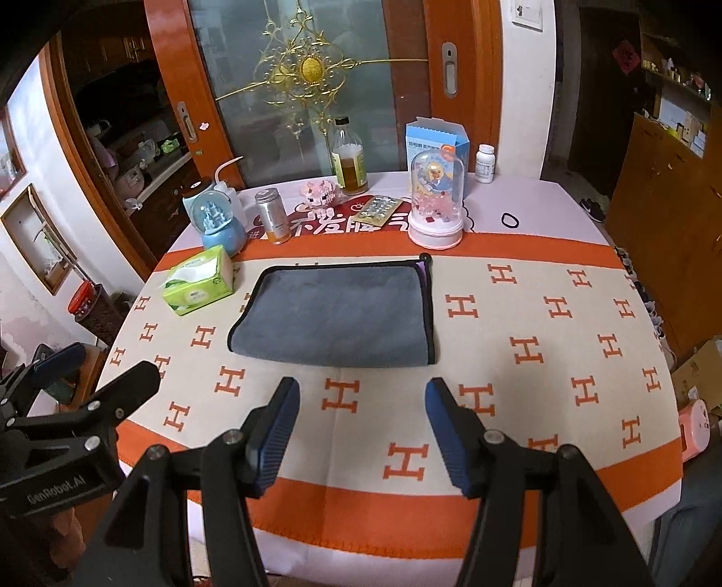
From where this photo was taken, how far away is pixel (300,435)?
31.3cm.
Judging from the image, how far is pixel (141,284) from pixel (230,347)?
134.5cm.
Tell me the distance from the viewpoint to pixel (156,377).
11.3cm.
